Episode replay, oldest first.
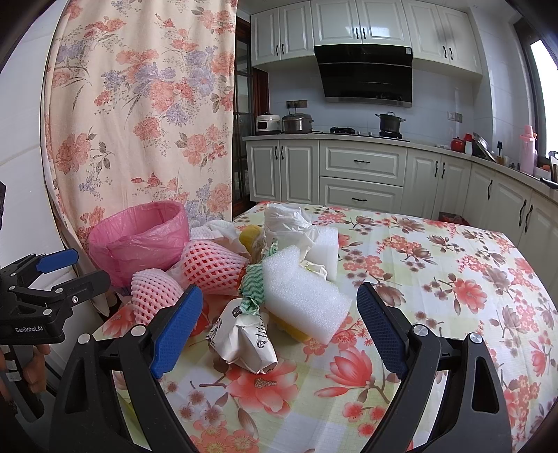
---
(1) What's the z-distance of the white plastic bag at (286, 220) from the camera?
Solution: Approx. 10.9 inches.
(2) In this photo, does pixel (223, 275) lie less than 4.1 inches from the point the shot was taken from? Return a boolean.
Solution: False
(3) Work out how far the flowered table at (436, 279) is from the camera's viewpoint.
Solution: Approx. 11.3 inches.
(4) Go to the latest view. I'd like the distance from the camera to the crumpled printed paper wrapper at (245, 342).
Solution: Approx. 7.4 inches.
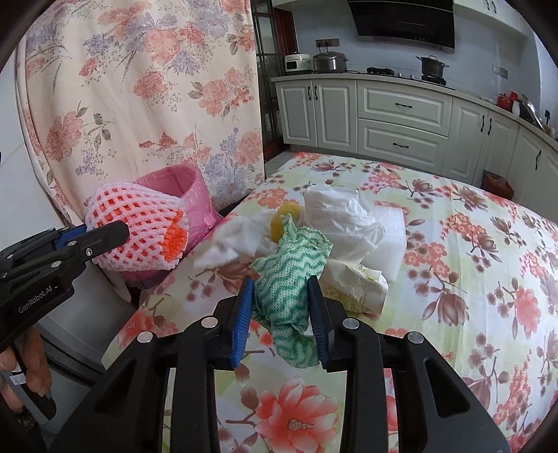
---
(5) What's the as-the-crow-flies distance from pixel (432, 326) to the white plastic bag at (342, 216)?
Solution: Approx. 6.4 inches.
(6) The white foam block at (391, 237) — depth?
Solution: Approx. 7.8 inches.
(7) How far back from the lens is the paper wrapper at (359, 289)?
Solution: Approx. 7.3 inches.
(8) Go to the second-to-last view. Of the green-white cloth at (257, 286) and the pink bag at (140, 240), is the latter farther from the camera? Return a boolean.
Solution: True
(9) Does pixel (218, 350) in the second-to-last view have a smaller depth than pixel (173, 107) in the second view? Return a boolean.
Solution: True
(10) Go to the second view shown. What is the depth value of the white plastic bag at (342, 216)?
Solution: Approx. 6.9 inches.
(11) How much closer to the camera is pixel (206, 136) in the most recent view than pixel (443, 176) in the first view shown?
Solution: 29.8 inches.
